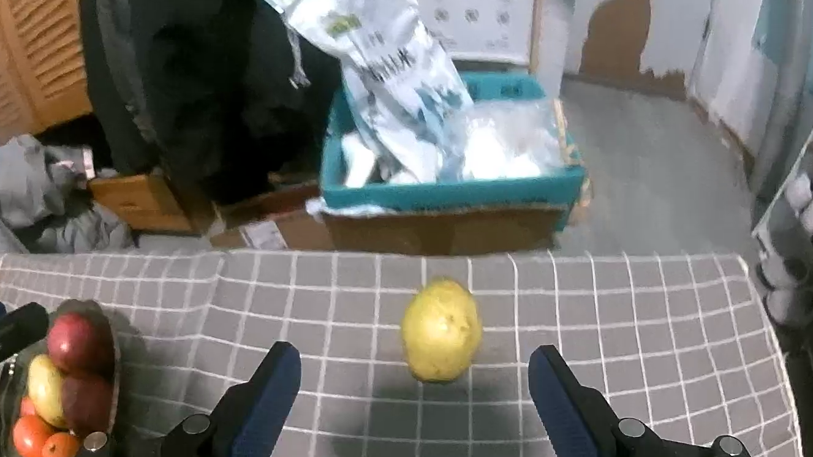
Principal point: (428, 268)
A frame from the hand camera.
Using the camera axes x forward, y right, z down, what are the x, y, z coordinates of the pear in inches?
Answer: (10.2, 0.8, 2.1)
